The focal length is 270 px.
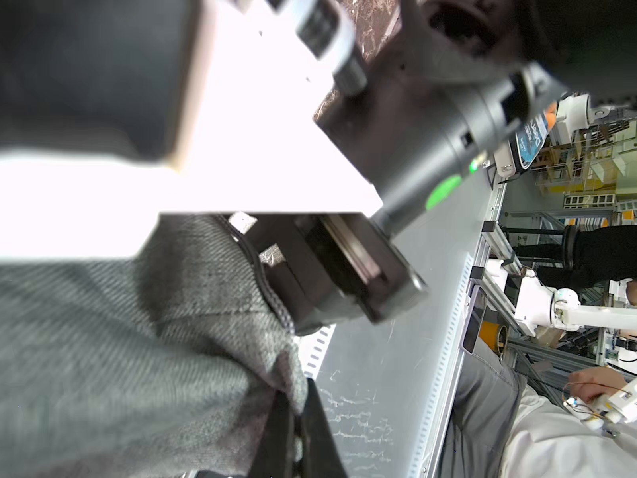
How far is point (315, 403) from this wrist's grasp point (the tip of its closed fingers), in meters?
0.018

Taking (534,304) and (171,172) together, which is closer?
(171,172)

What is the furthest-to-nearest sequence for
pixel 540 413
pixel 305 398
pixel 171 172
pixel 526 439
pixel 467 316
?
pixel 540 413
pixel 526 439
pixel 467 316
pixel 305 398
pixel 171 172

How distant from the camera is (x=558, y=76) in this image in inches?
2.75

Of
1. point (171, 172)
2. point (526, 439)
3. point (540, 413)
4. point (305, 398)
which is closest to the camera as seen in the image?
point (171, 172)

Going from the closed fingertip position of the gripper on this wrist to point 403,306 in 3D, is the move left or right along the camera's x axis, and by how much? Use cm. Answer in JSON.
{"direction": "right", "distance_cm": 3.2}

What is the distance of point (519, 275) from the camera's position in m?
0.883

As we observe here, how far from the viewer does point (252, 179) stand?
52 millimetres

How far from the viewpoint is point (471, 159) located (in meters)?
0.096

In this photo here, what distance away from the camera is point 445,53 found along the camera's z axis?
0.253ft

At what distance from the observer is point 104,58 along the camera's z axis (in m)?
0.031

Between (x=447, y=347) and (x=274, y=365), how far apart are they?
0.667m

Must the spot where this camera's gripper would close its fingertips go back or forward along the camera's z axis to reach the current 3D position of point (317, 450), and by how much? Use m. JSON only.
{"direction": "back", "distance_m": 0.032}

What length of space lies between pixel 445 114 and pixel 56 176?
0.308ft

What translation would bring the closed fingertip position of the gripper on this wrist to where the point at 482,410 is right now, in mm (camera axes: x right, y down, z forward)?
(482, 417, 734)

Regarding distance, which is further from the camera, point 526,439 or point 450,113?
point 526,439

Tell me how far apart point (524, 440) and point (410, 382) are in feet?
1.685

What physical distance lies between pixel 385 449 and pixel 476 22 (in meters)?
0.594

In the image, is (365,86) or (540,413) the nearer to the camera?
(365,86)

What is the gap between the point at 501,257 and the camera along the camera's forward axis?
2.641ft

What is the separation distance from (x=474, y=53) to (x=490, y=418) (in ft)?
3.440

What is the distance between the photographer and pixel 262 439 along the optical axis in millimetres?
65

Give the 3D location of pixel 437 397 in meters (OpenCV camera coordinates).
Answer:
(0.259, 0.328, 0.619)

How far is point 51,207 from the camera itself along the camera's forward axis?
3.5cm

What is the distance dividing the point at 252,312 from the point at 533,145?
928 mm

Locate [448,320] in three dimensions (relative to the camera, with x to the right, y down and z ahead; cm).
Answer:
(28.9, 17.4, 63.6)

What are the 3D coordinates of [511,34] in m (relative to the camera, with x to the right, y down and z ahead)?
(0.050, -0.051, 0.075)
